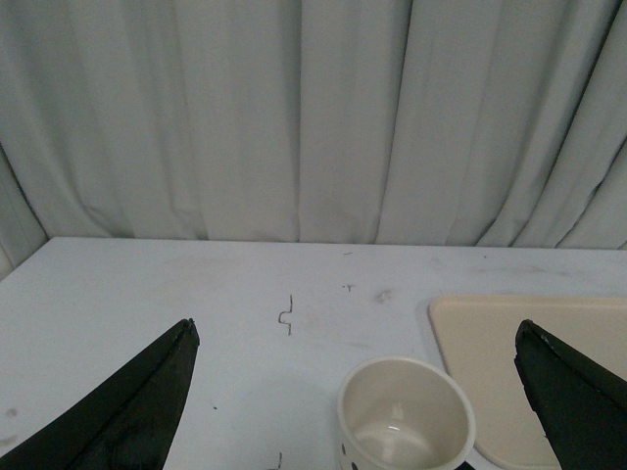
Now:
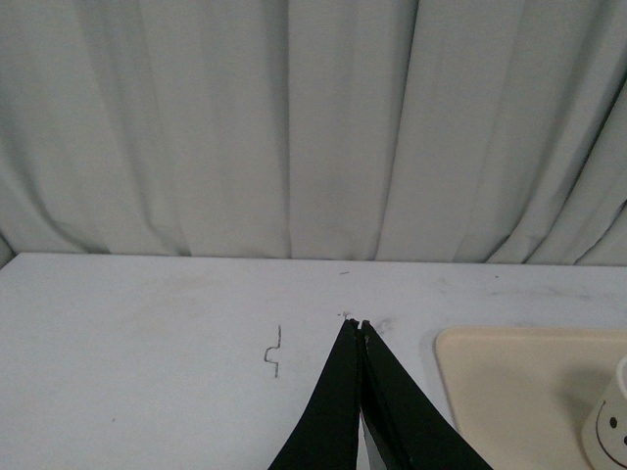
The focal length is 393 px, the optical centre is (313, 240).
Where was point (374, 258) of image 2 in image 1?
[374, 241]
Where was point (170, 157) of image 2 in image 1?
[196, 146]
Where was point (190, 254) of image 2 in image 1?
[208, 237]
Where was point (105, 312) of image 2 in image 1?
[134, 285]
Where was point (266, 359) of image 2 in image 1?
[280, 321]
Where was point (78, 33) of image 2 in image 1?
[124, 38]
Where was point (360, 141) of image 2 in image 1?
[362, 132]
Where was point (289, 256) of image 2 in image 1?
[297, 239]
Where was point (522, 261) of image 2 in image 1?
[508, 245]
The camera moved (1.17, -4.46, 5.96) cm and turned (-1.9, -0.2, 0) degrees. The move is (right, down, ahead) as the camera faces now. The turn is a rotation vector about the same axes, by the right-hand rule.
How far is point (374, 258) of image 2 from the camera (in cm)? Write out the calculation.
Match in image 1: (374, 241)
Lens distortion: small
Without the rotation = (374, 241) rotated by (1.9, 0.2, 0) degrees = (375, 228)
Shift in y = 228 − 258 = -30 px
Pixels from centre = 228 − 240 = -12 px
Depth = (focal length × move down − pixels from centre × move ahead) / shift = (393 × (-4.46) − (-12) × 5.96) / (-30) = (-1752.78 − (-71.52)) / (-30) = -1681.26 / (-30) = 56.0 cm
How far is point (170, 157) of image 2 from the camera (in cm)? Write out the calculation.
Match in image 1: (196, 146)
Lens distortion: small
Without the rotation = (196, 146) rotated by (1.9, 0.2, 0) degrees = (196, 132)
Shift in x = 196 − 170 = 26 px
Pixels from centre = 196 − 313 = -117 px
Depth = (focal length × move right − pixels from centre × move ahead) / shift = (393 × 1.17 − (-117) × 5.96) / 26 = (459.81 − (-697.32)) / 26 = 1157.13 / 26 = 44.5 cm
